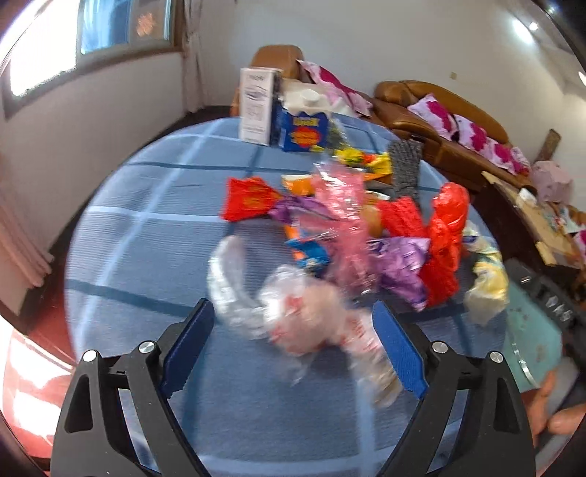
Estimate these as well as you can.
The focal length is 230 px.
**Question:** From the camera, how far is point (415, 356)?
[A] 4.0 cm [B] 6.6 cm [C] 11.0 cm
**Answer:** [B]

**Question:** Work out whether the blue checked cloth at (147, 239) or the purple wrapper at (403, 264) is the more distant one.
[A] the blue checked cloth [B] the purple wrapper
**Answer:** [A]

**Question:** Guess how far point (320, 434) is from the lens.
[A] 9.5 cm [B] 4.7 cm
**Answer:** [A]

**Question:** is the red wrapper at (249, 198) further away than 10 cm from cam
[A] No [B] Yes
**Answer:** [B]

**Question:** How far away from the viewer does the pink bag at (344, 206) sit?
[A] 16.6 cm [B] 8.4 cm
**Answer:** [A]

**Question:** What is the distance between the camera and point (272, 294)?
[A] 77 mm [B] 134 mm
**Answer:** [B]

